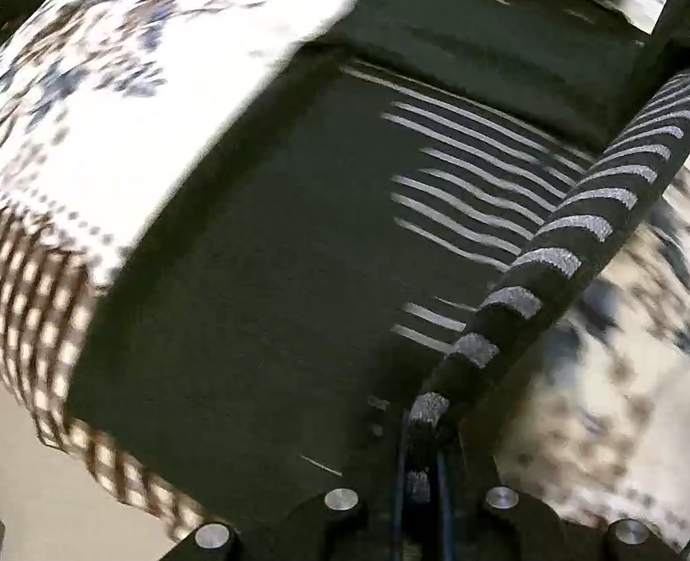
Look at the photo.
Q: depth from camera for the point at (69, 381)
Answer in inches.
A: It's about 10.5 in away.
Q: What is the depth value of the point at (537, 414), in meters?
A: Close to 0.245 m.
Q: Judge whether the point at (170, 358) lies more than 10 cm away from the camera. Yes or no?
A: Yes
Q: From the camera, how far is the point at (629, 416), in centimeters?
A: The point at (629, 416) sits about 23.8 cm away.
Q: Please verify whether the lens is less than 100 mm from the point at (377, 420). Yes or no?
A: No
